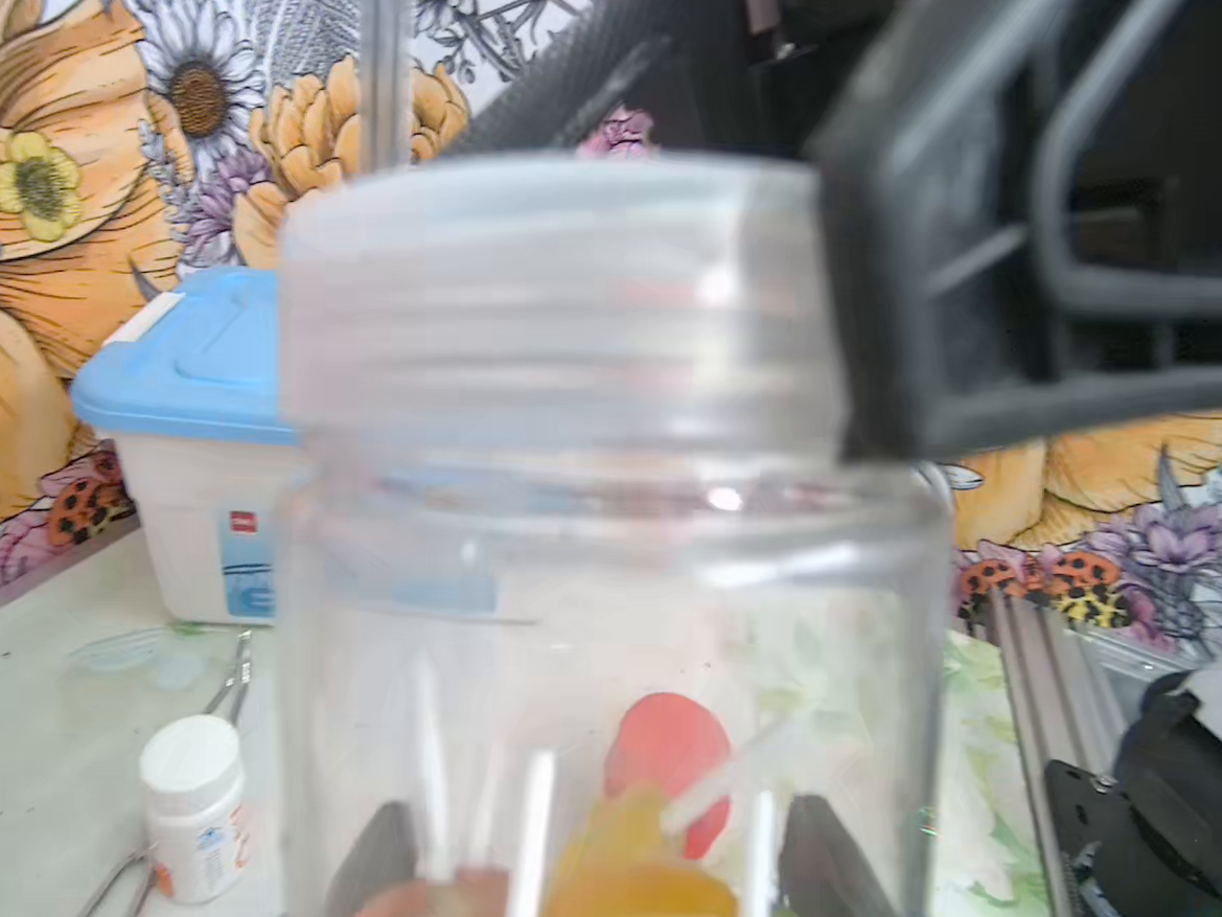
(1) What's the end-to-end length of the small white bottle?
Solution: around 9.1cm
